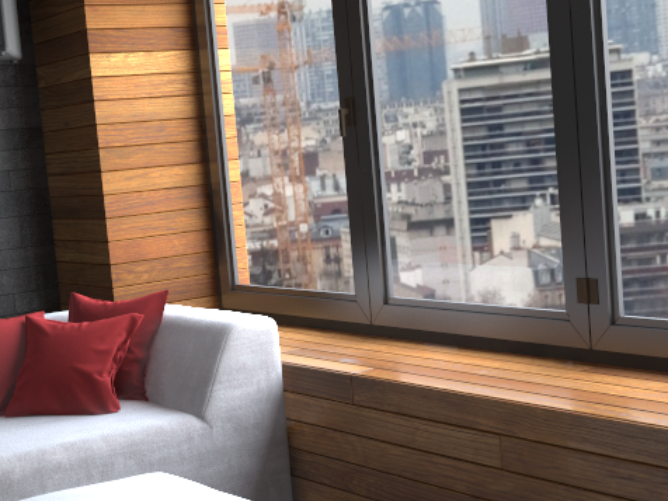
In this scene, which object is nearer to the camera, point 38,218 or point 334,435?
point 334,435

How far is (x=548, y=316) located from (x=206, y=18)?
78.1 inches

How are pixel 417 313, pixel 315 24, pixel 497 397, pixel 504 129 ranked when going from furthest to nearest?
pixel 315 24, pixel 417 313, pixel 504 129, pixel 497 397

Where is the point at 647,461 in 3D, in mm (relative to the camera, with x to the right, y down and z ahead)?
(676, 455, 2717)

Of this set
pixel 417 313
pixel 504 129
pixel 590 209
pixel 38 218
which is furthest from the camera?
pixel 38 218

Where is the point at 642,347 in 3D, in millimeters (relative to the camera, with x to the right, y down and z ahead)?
(799, 252, 3276)

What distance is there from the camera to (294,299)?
14.9 ft

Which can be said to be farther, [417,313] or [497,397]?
[417,313]

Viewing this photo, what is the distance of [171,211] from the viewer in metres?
4.86

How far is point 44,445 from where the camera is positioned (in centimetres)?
337

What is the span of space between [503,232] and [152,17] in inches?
72.6

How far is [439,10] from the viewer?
148 inches

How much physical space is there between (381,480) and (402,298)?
29.8 inches

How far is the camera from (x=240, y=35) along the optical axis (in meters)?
4.65

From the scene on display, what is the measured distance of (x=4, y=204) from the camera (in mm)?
4967

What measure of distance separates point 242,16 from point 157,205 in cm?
80

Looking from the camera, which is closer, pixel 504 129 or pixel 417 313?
pixel 504 129

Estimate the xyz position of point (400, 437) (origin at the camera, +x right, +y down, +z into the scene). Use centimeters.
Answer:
(18, 51, 340)

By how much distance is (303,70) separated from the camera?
14.3ft

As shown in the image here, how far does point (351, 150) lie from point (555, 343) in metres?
1.04

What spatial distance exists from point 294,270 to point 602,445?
1931 mm

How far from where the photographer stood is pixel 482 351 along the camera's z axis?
3.74 meters

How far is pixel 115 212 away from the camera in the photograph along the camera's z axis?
185 inches
